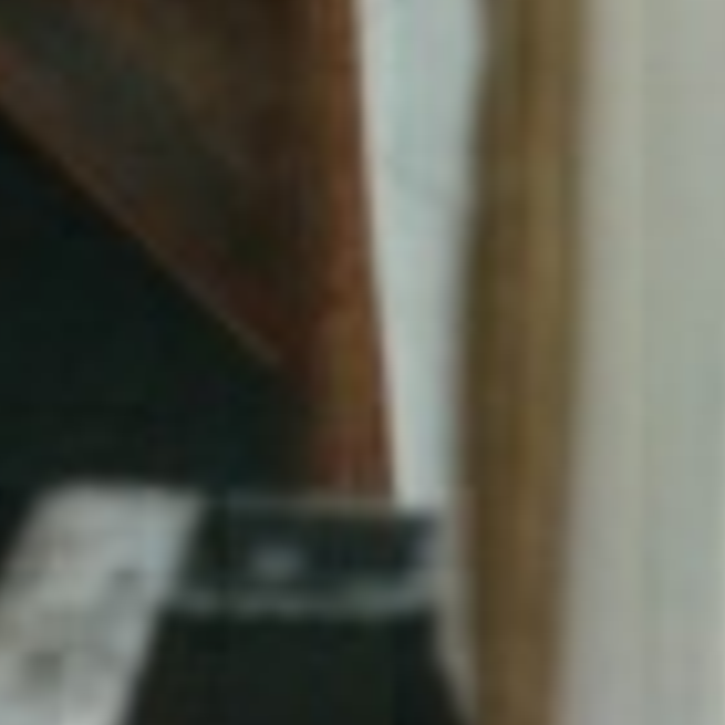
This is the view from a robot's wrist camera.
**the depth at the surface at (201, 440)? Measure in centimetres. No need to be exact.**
56 cm.

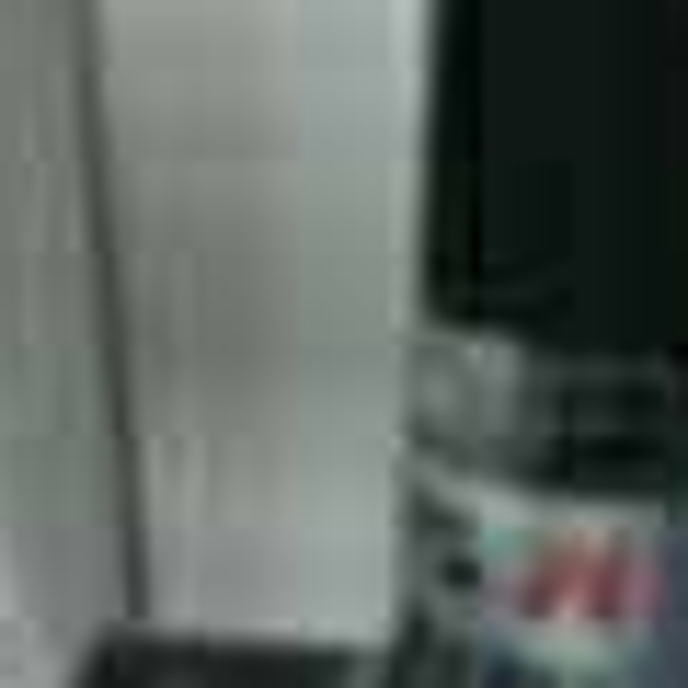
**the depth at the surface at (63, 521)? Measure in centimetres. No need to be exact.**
11 cm.

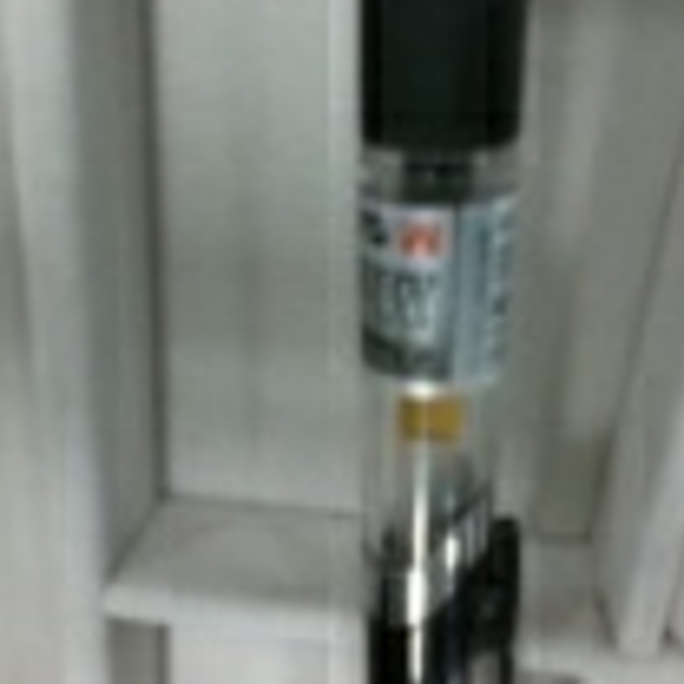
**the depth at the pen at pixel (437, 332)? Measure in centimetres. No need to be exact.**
8 cm.

